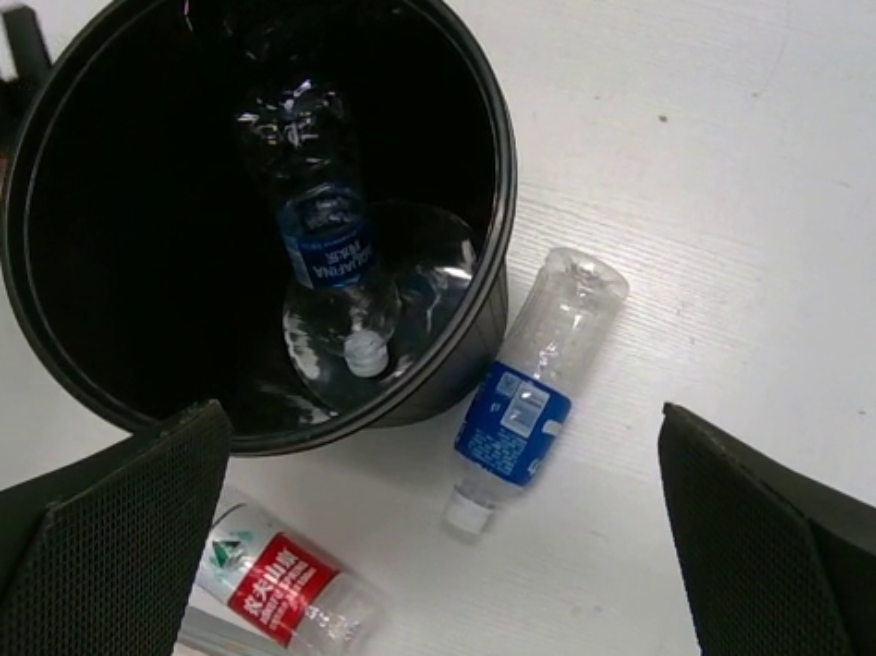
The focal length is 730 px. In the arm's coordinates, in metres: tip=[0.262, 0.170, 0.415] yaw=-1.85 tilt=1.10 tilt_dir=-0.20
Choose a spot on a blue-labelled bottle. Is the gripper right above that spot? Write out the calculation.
Blue-labelled bottle: at (324, 233)
Where the gripper would land: (540, 465)
Gap right in the image ~ -0.123 m
Gap up in the image ~ 0.134 m
Image right, in the arm's axes = (cos(yaw), sin(yaw)) = (cos(-1.85), sin(-1.85)) = (-0.276, -0.961)
Image up, in the arm's axes = (-sin(yaw), cos(yaw)) = (0.961, -0.276)
Move = gap right * image right + gap up * image up = -0.123 * (-0.276, -0.961) + 0.134 * (0.961, -0.276) = (0.163, 0.081) m
Goal = tip + move = (0.262, 0.170) + (0.163, 0.081) = (0.425, 0.251) m
Distance to move = sqrt(0.163**2 + 0.081**2) = 0.182 m
Lined up (within 0.02 m)? 0.182 >= 0.02, so no
